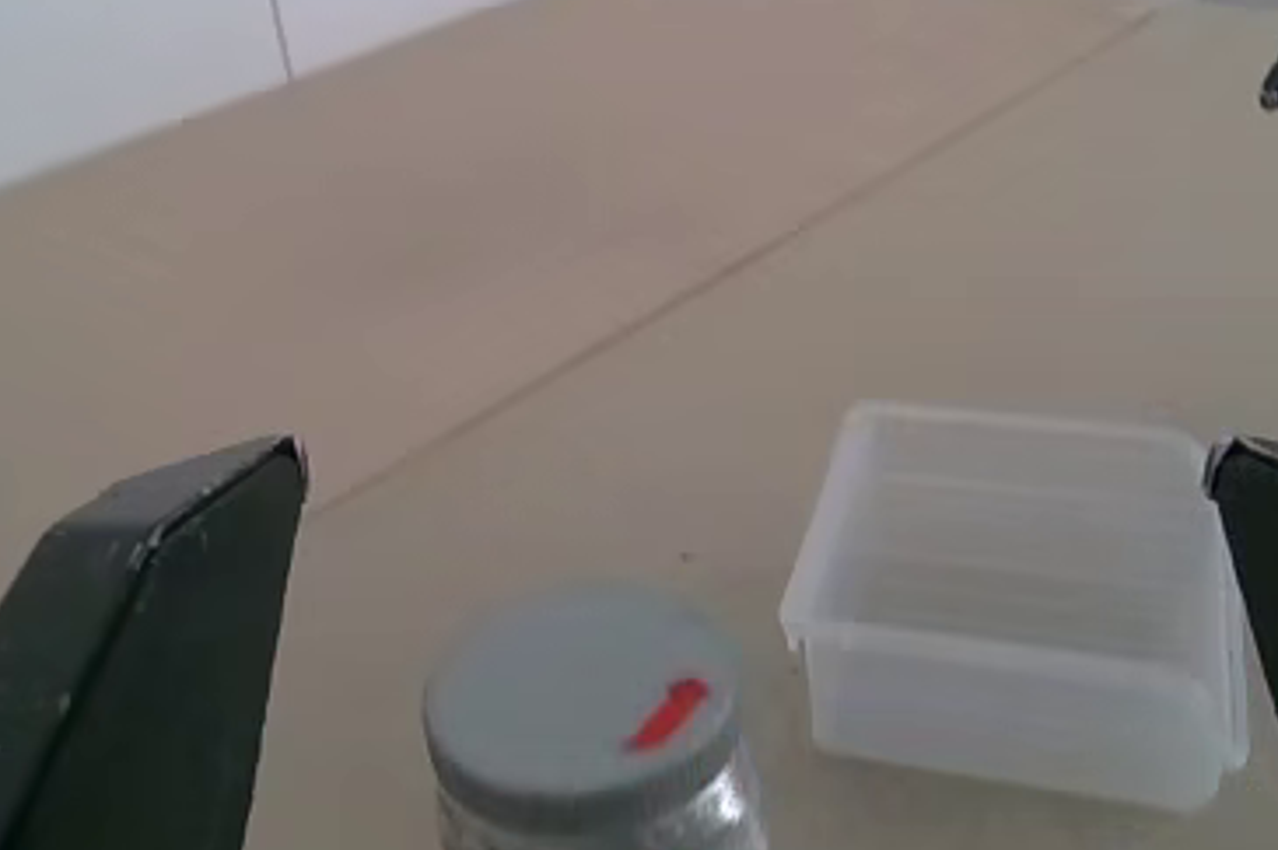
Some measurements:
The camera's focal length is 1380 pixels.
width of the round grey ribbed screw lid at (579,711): 0.048 meters
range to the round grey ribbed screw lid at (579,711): 0.212 meters
